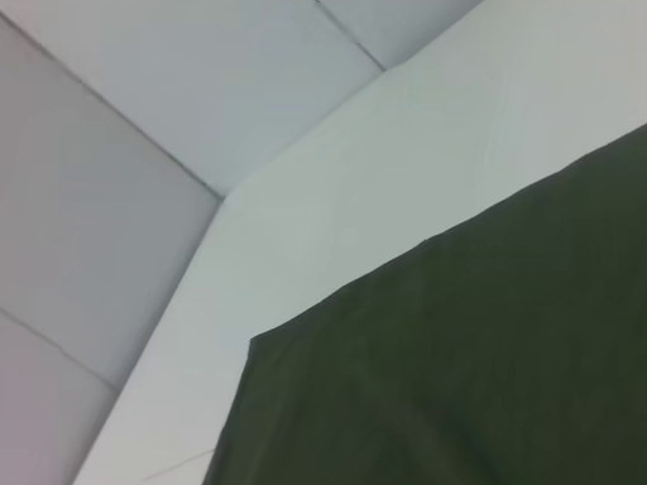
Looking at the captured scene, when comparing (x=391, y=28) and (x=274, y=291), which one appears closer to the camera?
(x=274, y=291)

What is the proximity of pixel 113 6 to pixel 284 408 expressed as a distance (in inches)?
28.48

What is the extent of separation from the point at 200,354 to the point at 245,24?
47.4 centimetres

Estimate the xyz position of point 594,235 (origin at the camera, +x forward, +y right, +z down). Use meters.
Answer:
(0.489, 0.171, -0.005)

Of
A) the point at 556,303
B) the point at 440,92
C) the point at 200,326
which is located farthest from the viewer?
the point at 200,326

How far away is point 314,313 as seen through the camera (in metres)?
0.742

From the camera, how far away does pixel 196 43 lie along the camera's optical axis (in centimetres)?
112.7

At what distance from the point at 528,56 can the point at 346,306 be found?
0.305 m

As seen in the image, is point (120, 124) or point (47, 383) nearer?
point (47, 383)

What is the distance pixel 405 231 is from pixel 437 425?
0.252 meters

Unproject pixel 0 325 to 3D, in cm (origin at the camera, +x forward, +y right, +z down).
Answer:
(100.4, -42.2, 10.8)

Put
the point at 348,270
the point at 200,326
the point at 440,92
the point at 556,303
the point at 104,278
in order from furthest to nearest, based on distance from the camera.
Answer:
the point at 104,278
the point at 200,326
the point at 440,92
the point at 348,270
the point at 556,303

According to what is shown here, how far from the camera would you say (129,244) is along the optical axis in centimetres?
118.7

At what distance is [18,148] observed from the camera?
1.118 metres

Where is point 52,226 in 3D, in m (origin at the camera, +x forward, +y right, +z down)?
(1.109, -0.393, -0.023)

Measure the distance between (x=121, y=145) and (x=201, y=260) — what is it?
0.234 metres

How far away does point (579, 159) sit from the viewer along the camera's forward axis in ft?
1.837

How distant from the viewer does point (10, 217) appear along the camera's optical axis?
3.511ft

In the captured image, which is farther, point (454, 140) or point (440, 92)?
point (440, 92)

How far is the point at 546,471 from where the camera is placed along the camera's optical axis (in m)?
0.386

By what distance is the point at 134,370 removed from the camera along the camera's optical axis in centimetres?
109.7

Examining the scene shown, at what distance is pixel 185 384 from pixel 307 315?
0.227 metres

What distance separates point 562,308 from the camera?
0.466m
